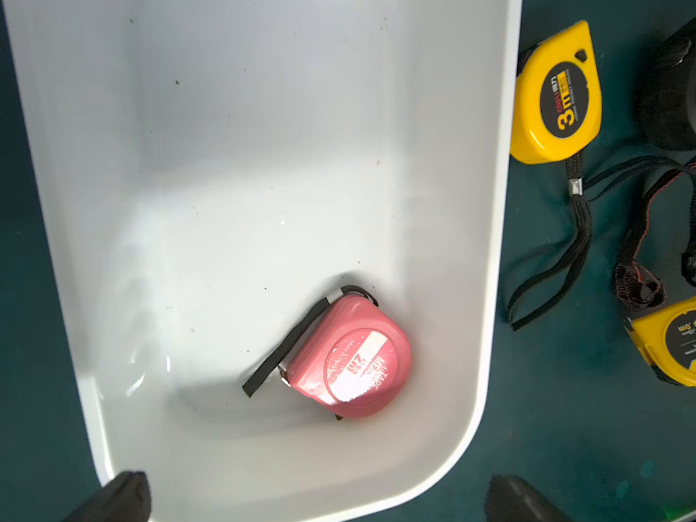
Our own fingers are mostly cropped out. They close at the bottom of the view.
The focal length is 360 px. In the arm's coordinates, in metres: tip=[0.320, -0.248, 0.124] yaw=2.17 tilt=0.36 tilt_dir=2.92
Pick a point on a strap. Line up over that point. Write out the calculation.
Strap: at (276, 357)
Spot straight below the gripper: (267, 346)
Offset right in the picture ≈ 0.005 m
Offset up in the picture ≈ -0.005 m
Picture right, in the arm's axes = (cos(yaw), sin(yaw)) = (cos(2.17), sin(2.17)) = (-0.564, 0.826)
Picture up, in the arm's axes = (-sin(yaw), cos(yaw)) = (-0.826, -0.564)
Move = offset right × picture right + offset up × picture up = 0.005 × (-0.564, 0.826) + (-0.005) × (-0.826, -0.564) = (0.001, 0.007) m
Goal = tip + move = (0.320, -0.248) + (0.001, 0.007) = (0.321, -0.241) m
Length of the move = √(0.001² + 0.007²) = 0.007 m
Lined up before the move (within 0.02 m)? 0.007 < 0.02, so yes
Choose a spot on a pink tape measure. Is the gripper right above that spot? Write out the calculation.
Pink tape measure: at (347, 368)
Spot straight below the gripper: (267, 346)
Offset right in the picture ≈ 0.040 m
Offset up in the picture ≈ -0.008 m
Picture right, in the arm's axes = (cos(yaw), sin(yaw)) = (cos(2.17), sin(2.17)) = (-0.564, 0.826)
Picture up, in the arm's axes = (-sin(yaw), cos(yaw)) = (-0.826, -0.564)
Move = offset right × picture right + offset up × picture up = 0.040 × (-0.564, 0.826) + (-0.008) × (-0.826, -0.564) = (-0.016, 0.038) m
Goal = tip + move = (0.320, -0.248) + (-0.016, 0.038) = (0.304, -0.210) m
Length of the move = √((-0.016)² + 0.038²) = 0.041 m
Lined up (within 0.02 m)? 0.041 ≥ 0.02, so no
